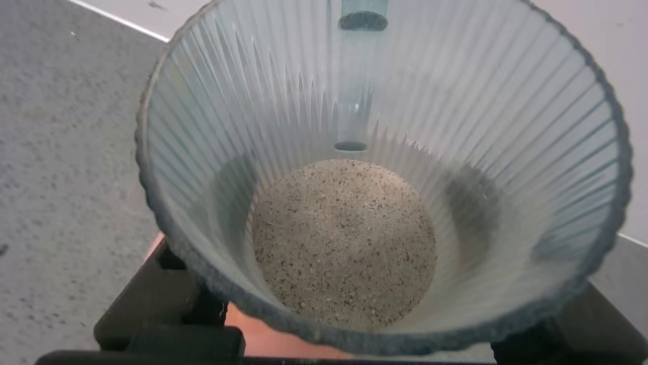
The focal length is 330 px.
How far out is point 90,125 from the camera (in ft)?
0.998

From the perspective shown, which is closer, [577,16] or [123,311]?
[123,311]

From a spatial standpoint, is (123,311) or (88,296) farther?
(88,296)

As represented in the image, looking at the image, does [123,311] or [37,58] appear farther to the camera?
[37,58]

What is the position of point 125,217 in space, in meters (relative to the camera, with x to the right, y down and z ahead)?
(-0.167, 0.027, 0.278)

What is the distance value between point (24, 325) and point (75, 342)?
0.035 m

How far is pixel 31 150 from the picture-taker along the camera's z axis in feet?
0.913

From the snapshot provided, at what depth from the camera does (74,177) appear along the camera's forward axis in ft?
0.917

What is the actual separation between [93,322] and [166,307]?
22.6cm

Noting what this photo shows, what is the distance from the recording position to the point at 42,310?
0.233 meters

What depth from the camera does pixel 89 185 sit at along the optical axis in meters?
0.280

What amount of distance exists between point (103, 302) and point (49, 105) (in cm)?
19.1

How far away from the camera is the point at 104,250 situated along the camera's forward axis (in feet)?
0.859

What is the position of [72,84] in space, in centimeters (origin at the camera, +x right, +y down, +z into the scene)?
(-24.3, -9.9, 31.7)

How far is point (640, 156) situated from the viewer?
35.4 centimetres

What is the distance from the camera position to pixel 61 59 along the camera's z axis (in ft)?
1.063

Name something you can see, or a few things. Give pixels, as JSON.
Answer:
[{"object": "cup", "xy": [385, 173]}]

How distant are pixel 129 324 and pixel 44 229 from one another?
259mm
